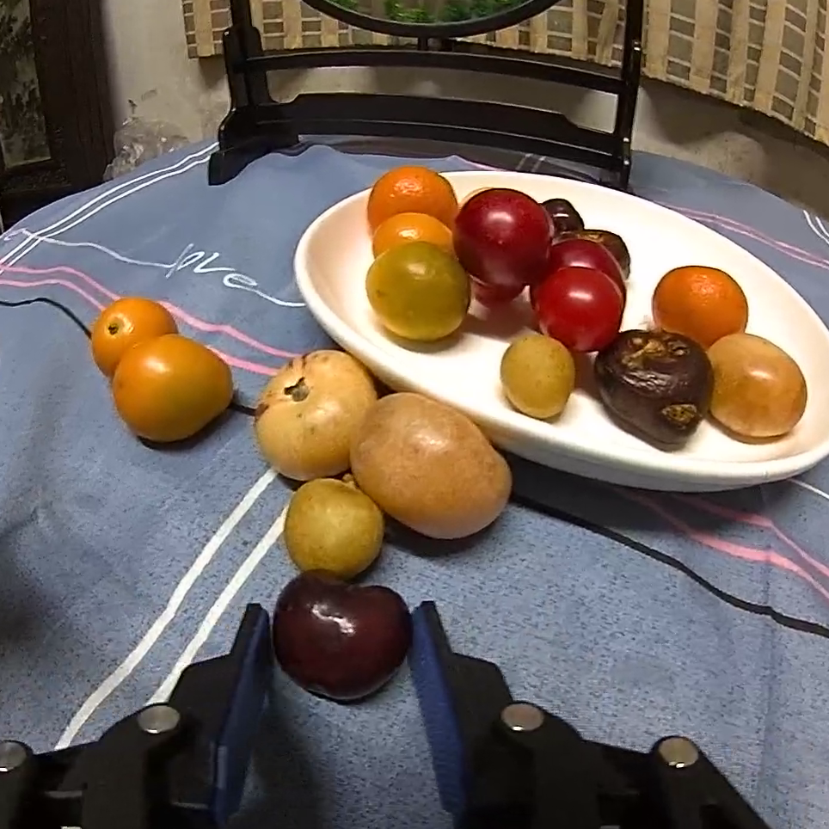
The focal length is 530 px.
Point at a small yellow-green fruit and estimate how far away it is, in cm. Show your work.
Pixel: (333, 527)
Opposite edges: (284, 525), (384, 534)
Size in the image = √((384 − 284)² + (534 − 525)²) = 100 px
Physical size ≈ 2.7 cm
Depth = focal length × physical size ÷ size in the image = 530 × 2.7 ÷ 100 = 14.3 cm
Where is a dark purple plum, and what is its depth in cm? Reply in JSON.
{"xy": [341, 635], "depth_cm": 11.1}
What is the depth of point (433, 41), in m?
0.330
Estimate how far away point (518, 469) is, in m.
0.165
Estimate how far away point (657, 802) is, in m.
0.054
